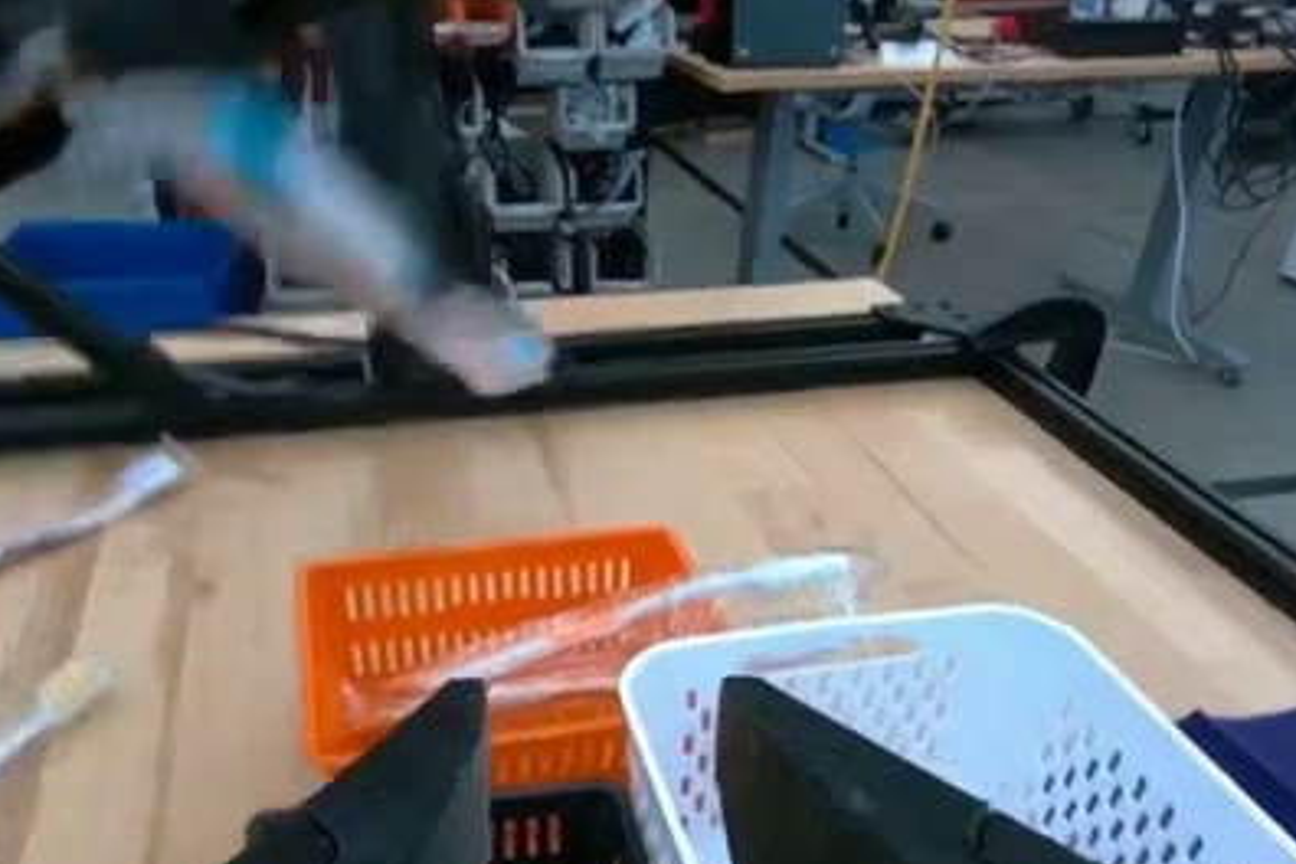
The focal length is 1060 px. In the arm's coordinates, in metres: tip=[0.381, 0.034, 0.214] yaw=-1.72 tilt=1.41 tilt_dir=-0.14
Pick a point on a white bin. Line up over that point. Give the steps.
White bin: at (983, 760)
Going straight down, the gripper lands: below the picture
Offset right in the picture ≈ 0.145 m
Offset up in the picture ≈ 0.186 m
Picture right, in the arm's axes = (cos(yaw), sin(yaw)) = (cos(-1.72), sin(-1.72)) = (-0.149, -0.989)
Picture up, in the arm's axes = (-sin(yaw), cos(yaw)) = (0.989, -0.149)
Move = offset right × picture right + offset up × picture up = 0.145 × (-0.149, -0.989) + 0.186 × (0.989, -0.149) = (0.162, -0.171) m
New position = tip + move = (0.381, 0.034) + (0.162, -0.171) = (0.543, -0.137) m
Distance to move = √(0.162² + (-0.171)²) = 0.236 m
Lined up before the move (within 0.02 m)? 0.236 ≥ 0.02, so no
